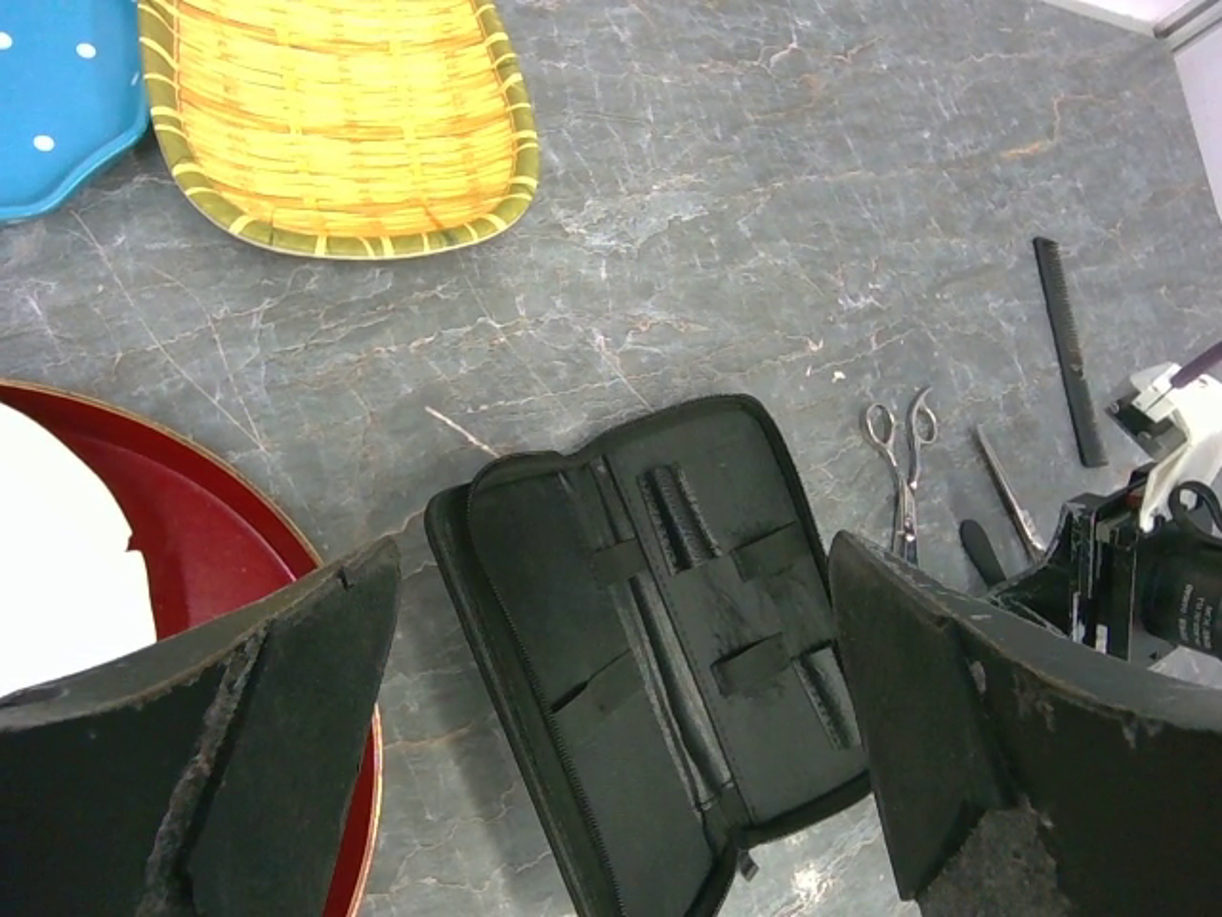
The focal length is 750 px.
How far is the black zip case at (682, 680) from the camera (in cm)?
37.2
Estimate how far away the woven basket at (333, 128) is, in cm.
32.9
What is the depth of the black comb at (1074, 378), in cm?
58.6
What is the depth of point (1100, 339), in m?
0.589
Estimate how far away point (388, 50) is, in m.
0.377
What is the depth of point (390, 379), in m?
0.356
